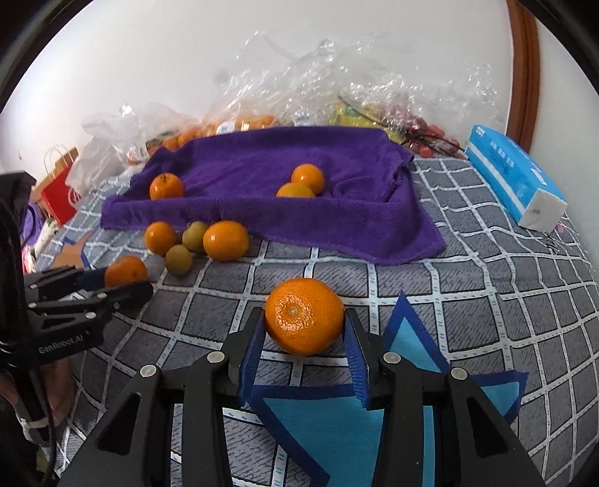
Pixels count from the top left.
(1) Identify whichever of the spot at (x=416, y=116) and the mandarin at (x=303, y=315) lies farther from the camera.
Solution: the spot at (x=416, y=116)
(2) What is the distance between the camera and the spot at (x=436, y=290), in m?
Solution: 0.132 m
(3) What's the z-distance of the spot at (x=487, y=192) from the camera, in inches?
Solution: 7.8 in
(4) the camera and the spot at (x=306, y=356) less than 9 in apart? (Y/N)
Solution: Y
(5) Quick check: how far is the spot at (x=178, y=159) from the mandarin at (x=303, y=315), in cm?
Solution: 33.9 cm
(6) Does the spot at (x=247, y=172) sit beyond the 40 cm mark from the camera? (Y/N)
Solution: N
